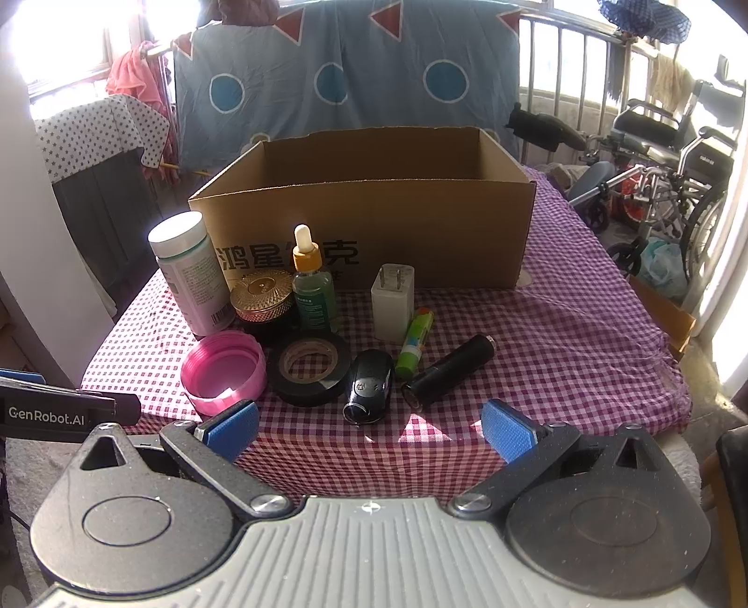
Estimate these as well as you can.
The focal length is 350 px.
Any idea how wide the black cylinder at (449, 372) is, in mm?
21 mm
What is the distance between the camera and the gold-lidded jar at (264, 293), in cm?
Maybe 26.6 cm.
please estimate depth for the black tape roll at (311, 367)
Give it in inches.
That's 9.8 in.
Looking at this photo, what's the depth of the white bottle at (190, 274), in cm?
Its depth is about 24.8 cm.
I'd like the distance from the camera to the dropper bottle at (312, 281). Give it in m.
The camera is 0.250 m from the dropper bottle at (312, 281).
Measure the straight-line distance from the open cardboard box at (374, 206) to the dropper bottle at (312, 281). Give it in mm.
roughly 76 mm
